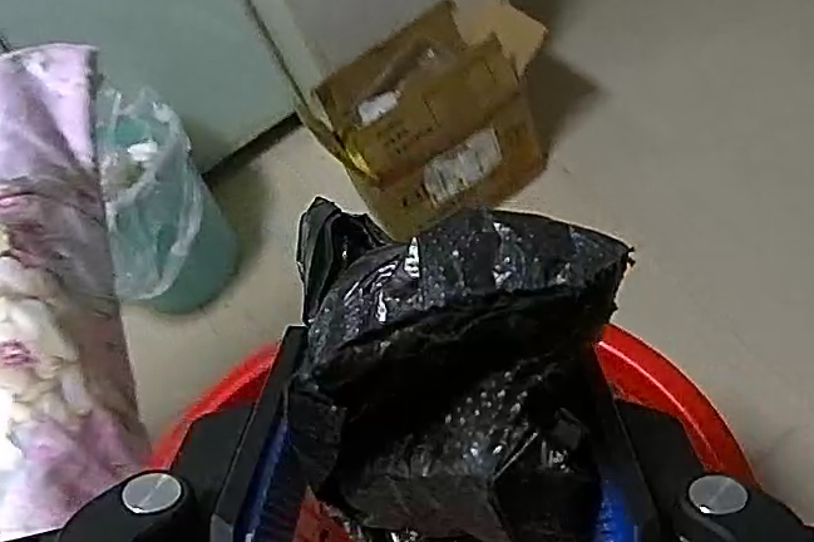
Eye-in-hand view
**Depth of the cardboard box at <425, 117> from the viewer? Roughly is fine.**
103 centimeters

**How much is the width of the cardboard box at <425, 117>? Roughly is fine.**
29 centimeters

